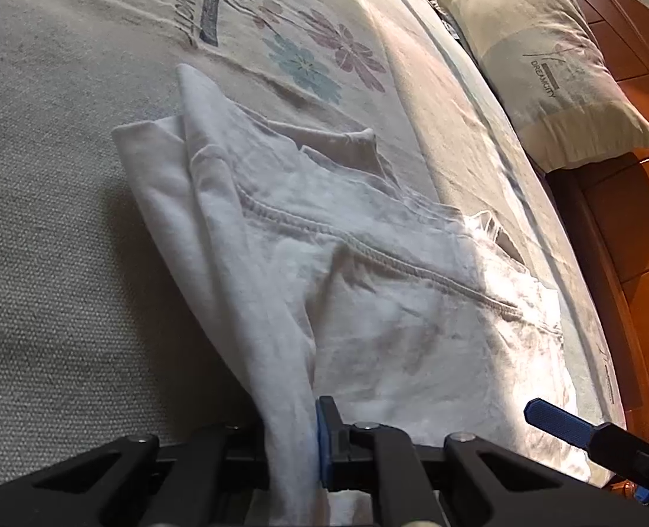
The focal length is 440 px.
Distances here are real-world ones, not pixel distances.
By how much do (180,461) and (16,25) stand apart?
16.6 cm

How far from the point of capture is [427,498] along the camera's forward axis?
0.068 meters

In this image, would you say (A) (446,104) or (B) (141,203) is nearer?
(B) (141,203)

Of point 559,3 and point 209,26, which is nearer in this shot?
point 209,26

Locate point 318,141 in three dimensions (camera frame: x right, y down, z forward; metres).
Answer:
(-0.002, -0.066, 0.230)

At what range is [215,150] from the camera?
0.458ft

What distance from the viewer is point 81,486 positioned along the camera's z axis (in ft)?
0.224

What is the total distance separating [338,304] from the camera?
180 millimetres

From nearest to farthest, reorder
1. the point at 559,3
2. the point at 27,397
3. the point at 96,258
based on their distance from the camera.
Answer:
the point at 27,397, the point at 96,258, the point at 559,3

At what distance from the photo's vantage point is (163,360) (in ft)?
0.386

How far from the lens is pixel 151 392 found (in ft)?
0.362

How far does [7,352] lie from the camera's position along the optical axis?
0.276 ft

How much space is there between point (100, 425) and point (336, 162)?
183 millimetres

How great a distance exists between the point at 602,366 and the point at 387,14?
66.1 cm

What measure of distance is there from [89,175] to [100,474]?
9.2 cm

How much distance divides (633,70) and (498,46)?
443 millimetres

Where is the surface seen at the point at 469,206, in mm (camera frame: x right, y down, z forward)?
(138, -56, 399)

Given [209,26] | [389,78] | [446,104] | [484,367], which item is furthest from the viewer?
[446,104]

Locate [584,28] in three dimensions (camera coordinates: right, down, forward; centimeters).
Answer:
(65.2, -59.3, 82.7)

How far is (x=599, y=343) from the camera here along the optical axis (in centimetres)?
70.0

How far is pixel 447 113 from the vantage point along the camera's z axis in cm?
49.7

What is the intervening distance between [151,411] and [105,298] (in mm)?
34

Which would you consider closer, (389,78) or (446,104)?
(389,78)
